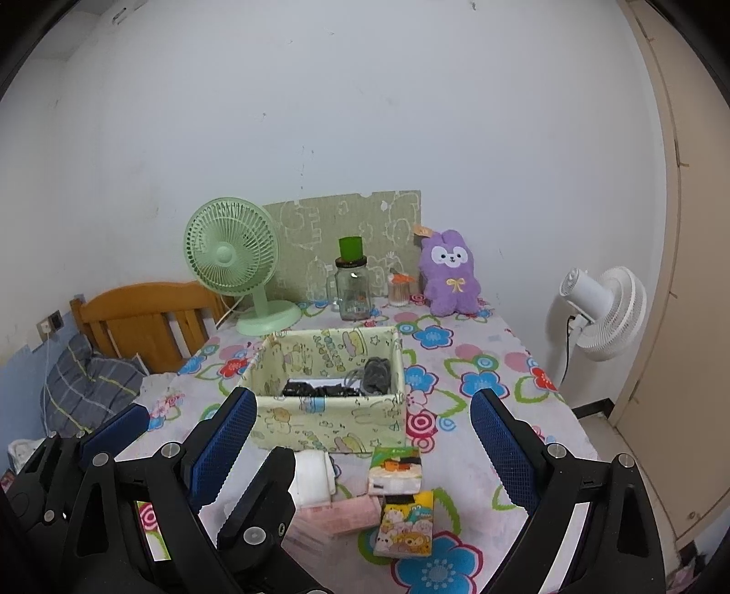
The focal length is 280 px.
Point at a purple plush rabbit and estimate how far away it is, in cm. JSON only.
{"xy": [452, 274], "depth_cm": 61.4}
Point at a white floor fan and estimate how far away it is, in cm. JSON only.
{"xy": [602, 306], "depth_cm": 55.4}
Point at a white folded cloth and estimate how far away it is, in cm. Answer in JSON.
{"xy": [312, 475], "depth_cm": 25.9}
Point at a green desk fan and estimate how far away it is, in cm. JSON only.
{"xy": [232, 260], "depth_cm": 50.1}
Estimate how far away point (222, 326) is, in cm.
68.4
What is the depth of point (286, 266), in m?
0.744
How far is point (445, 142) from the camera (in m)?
0.594
